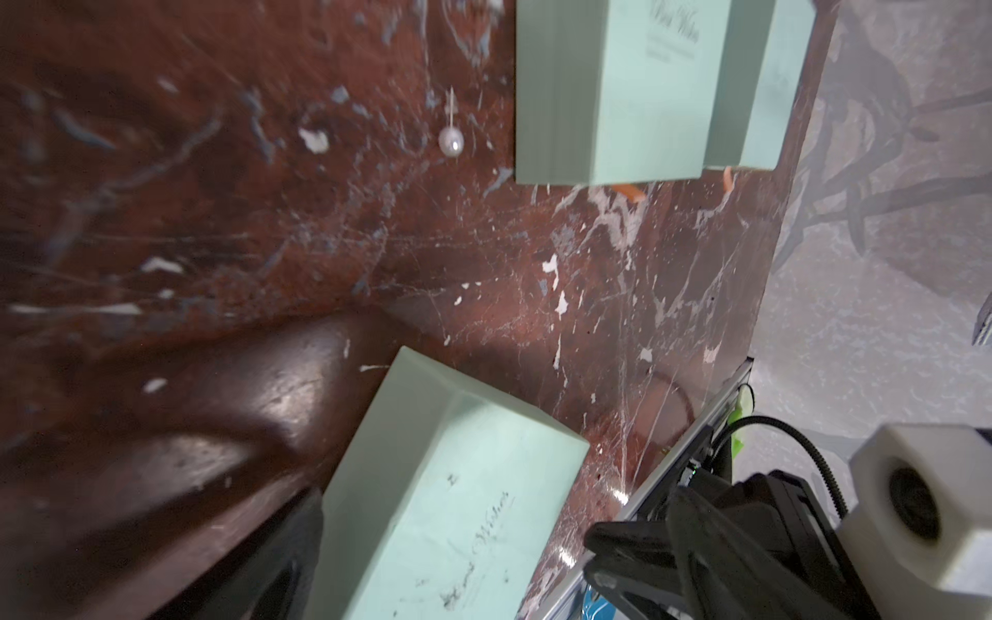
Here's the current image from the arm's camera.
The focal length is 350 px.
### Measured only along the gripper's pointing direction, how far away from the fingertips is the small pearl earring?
Estimated 5.5 centimeters.

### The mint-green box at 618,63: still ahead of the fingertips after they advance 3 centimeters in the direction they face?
Yes.

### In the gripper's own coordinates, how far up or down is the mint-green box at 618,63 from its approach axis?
Shift 10.2 centimeters up.

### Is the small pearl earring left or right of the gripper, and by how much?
Should be 1.4 centimeters left.

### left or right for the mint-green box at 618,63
Right, I think.

